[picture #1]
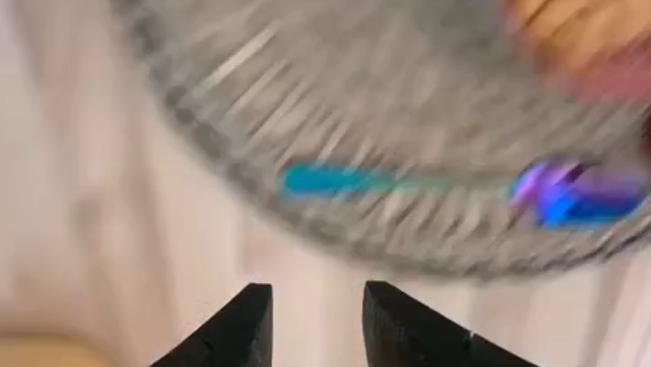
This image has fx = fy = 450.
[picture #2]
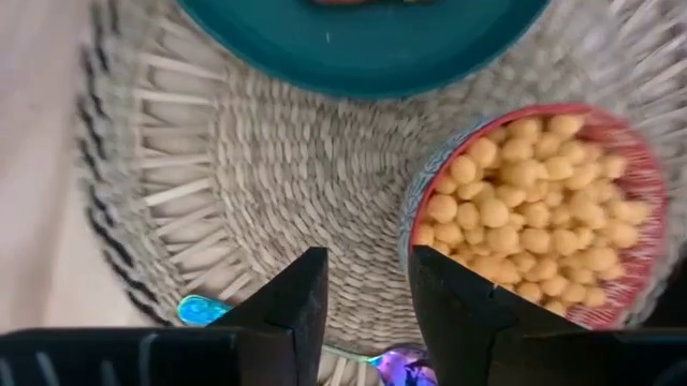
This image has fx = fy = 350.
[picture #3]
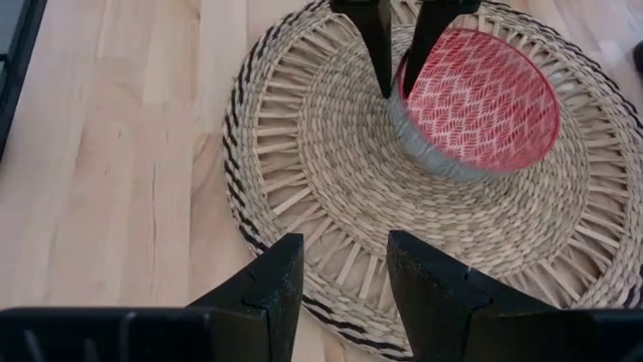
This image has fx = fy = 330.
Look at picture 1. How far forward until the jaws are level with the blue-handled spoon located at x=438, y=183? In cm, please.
Along the tool axis, the blue-handled spoon located at x=438, y=183 sits beyond the tool tip by 12.2 cm.

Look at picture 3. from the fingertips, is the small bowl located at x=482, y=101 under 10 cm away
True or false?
false

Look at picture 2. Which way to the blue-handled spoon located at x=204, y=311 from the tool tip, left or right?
The lateral correction needed for the blue-handled spoon located at x=204, y=311 is to the left.

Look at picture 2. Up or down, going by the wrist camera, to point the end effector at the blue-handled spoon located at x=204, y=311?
From the wrist cam's viewpoint, getting the tool on the blue-handled spoon located at x=204, y=311 means going down.

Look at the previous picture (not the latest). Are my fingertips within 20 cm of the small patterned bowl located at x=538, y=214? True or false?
true

